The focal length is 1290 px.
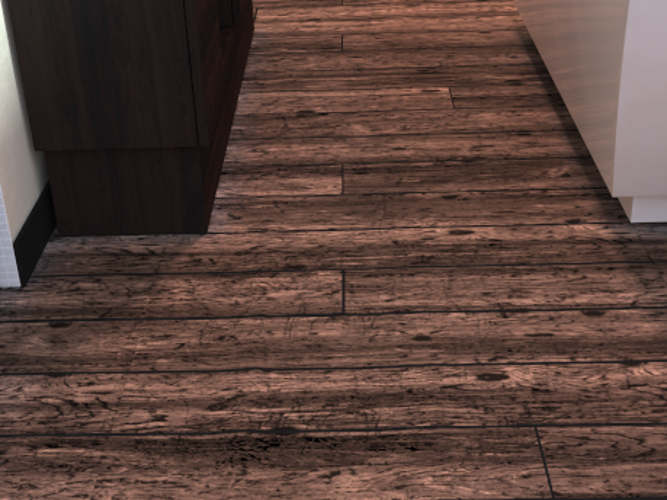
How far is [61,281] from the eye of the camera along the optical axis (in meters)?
2.59

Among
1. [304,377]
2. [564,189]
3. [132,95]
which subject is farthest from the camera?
[564,189]

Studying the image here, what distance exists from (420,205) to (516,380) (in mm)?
820

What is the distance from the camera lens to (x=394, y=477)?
1904 millimetres

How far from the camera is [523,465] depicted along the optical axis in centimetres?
192

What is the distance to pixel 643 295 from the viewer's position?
245cm

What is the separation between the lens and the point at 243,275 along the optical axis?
259 cm

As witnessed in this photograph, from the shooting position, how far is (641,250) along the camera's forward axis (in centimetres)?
264

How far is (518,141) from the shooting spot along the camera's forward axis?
3295 mm

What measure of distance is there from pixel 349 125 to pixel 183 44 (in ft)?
3.03

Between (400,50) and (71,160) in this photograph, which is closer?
(71,160)

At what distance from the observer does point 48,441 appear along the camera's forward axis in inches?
79.8

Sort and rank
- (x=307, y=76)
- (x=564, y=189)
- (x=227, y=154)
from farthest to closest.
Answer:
(x=307, y=76), (x=227, y=154), (x=564, y=189)

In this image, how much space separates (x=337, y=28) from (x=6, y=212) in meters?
2.13

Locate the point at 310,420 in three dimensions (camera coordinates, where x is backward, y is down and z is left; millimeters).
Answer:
(-2061, 275, 37)

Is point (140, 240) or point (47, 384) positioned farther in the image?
point (140, 240)

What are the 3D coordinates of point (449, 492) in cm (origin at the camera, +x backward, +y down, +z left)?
(-186, 35, -17)

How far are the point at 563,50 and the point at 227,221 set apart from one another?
3.12ft

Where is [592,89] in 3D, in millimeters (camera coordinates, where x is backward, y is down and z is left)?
(-2792, -337, -548)

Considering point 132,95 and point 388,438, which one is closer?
point 388,438

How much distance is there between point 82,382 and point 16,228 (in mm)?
501

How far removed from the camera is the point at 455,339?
7.57 feet

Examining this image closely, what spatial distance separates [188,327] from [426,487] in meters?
0.68
